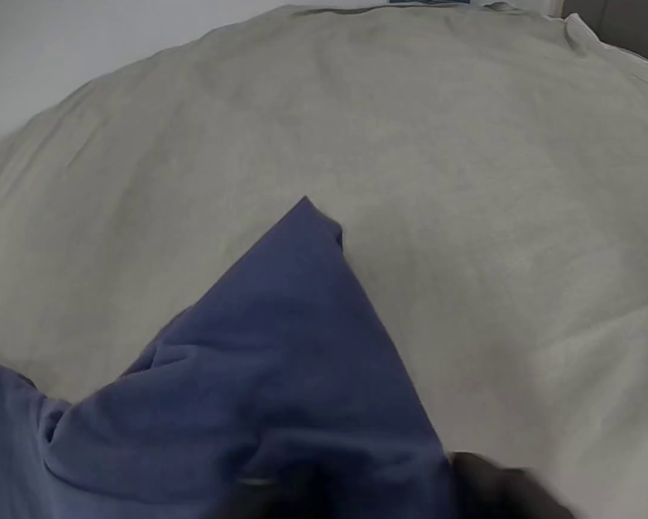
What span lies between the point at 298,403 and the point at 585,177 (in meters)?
0.212

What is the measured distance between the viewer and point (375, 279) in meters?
0.152

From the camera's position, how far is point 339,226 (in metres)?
0.172

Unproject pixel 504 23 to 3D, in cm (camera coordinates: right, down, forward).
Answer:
(25.7, -38.9, 41.1)

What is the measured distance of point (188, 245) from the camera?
7.37 inches

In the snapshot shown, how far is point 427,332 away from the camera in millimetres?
132

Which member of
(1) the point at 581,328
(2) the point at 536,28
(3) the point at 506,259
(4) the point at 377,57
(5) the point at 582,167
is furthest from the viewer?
(2) the point at 536,28

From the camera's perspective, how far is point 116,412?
10.7cm

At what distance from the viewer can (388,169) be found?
0.645ft

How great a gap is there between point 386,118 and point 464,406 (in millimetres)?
199

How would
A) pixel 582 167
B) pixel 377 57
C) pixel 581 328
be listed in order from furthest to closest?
pixel 377 57, pixel 582 167, pixel 581 328

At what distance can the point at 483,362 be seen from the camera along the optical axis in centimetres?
12.0

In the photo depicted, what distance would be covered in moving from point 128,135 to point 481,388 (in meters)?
0.374

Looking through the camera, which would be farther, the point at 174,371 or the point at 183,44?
the point at 183,44

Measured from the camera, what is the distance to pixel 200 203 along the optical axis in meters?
0.208

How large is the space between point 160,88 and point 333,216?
0.365 metres

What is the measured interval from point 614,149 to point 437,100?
14.3 cm

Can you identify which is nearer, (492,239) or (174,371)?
(174,371)

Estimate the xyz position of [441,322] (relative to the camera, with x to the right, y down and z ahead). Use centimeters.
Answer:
(4.8, 2.6, 13.4)

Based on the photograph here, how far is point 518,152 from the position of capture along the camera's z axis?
192mm

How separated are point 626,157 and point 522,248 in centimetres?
14.7

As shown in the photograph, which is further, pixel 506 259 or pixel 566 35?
pixel 566 35

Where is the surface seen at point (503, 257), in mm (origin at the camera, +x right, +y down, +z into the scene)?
(84, -3, 147)
